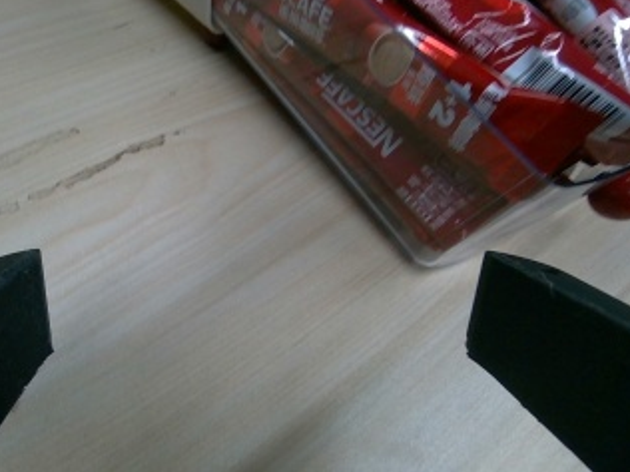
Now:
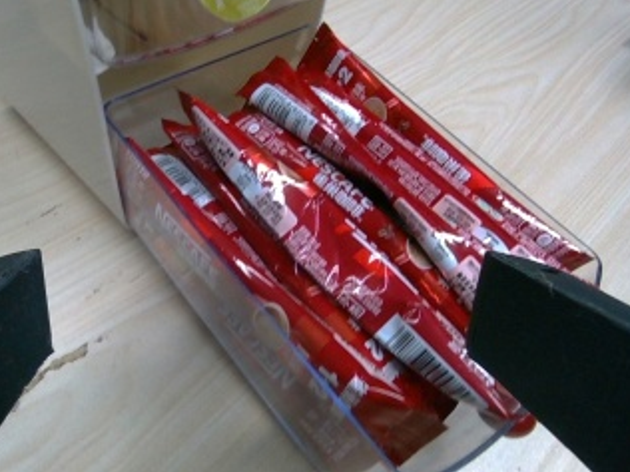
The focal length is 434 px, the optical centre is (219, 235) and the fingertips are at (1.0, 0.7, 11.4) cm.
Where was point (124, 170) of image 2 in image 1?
out of view
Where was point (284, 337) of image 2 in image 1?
[405, 64]
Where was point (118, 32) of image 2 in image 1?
out of view
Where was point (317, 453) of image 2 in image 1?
[412, 227]
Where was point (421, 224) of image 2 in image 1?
out of view
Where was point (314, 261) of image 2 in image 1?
[437, 4]
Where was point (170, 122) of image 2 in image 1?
out of view
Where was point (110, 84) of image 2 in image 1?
out of view
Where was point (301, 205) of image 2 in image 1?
out of view
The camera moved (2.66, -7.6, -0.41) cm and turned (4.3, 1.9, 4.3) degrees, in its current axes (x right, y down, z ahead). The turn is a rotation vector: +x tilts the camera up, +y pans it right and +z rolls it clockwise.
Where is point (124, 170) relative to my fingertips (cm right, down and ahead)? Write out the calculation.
In image 1: out of view, so can't triangulate
Estimated depth ≈ 17.3 cm
Right of the camera = (x - centre x) × depth / focal length = (124 - 219) × 17.3 / 434 = -3.8 cm
Down from the camera = (y - centre y) × depth / focal length = (170 - 235) × 17.3 / 434 = -2.6 cm
Offset = (right, down, depth) - fingertips = (-3.8, -2.6, 17.3) - (1.0, 0.7, 11.4) = (-4.8, -3.3, 5.9) cm
If I closed now, would that point be between the fingertips? no
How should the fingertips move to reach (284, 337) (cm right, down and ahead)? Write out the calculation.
In image 1: (405, 64)
Lens distortion: small
With the camera's turn undone = (405, 64) rotated by (-4.3, -1.9, -4.3) degrees = (372, 90)
Parallax in y = 90 - 337 = -247 px
Pixels from centre = 90 - 235 = -145 px
Depth = (focal length × move down - pixels from centre × move ahead) / parallax = (434 × (-7.6) - (-145) × (-0.41)) / (-247) = (-3298.4 - 59.45) / (-247) = -3357.85 / (-247) = 13.6 cm
Right of the camera = (x - centre x) × depth / focal length = (284 - 219) × 13.6 / 434 = 2.0 cm
Down from the camera = (y - centre y) × depth / focal length = (337 - 235) × 13.6 / 434 = 3.2 cm
Offset = (right, down, depth) - fingertips = (2.0, 3.2, 13.6) - (1.0, 0.7, 11.4) = (1.0, 2.5, 2.2) cm
If I closed now, would that point be between the fingertips? no
